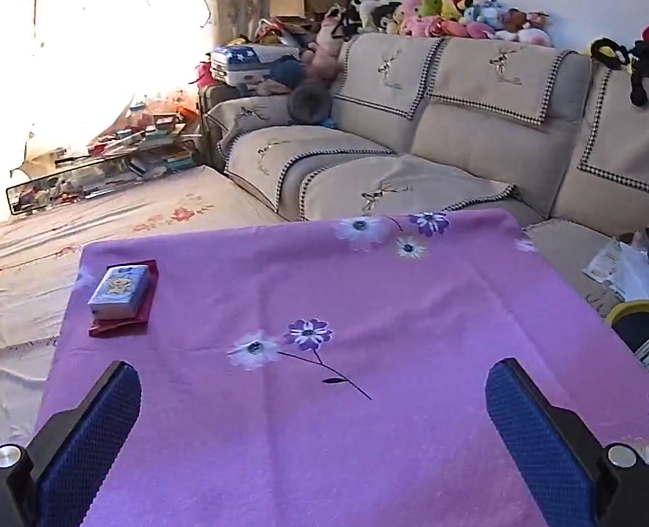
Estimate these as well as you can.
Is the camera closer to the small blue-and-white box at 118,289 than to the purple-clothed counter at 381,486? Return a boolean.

false

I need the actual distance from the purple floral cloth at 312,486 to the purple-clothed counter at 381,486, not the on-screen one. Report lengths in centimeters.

approximately 4.7 centimeters

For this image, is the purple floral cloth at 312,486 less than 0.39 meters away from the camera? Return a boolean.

true

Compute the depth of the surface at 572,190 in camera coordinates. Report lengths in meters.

approximately 1.233 meters

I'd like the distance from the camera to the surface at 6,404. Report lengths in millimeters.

approximately 872 millimeters

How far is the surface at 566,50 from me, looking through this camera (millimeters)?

approximately 1241 millimeters

